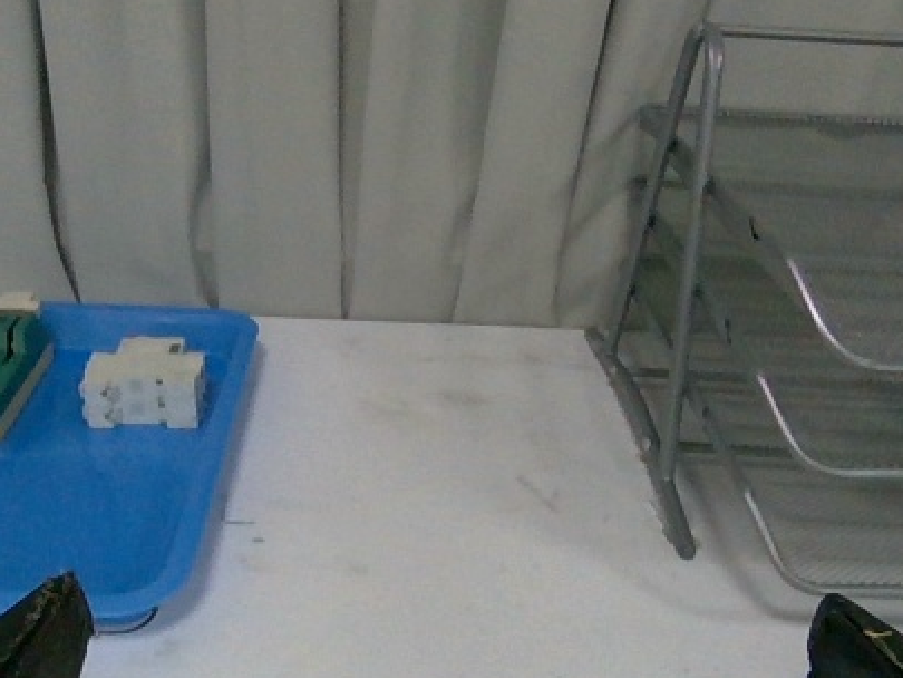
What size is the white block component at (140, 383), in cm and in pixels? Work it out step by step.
Actual span ≈ 8.0 cm
Opposite edges: (81, 383), (204, 383)
Span in pixels = 204 − 81 = 123 px
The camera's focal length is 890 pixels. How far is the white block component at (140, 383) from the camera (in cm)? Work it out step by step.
Depth = focal length × actual span ÷ span in pixels = 890 × 8.0 ÷ 123 = 57.9 cm
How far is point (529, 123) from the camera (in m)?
0.627
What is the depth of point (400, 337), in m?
0.724
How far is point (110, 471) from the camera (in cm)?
55.2
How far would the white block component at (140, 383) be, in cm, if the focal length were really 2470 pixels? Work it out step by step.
Depth = focal length × actual span ÷ span in pixels = 2470 × 8.0 ÷ 123 = 160.7 cm
